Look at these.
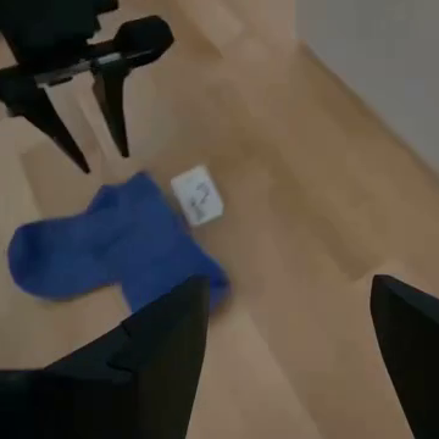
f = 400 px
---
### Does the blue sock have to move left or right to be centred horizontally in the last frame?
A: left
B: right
B

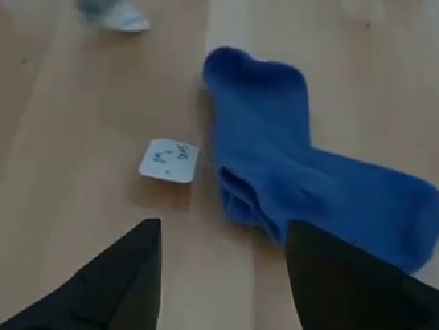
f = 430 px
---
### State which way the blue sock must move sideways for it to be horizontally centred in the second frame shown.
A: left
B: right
A

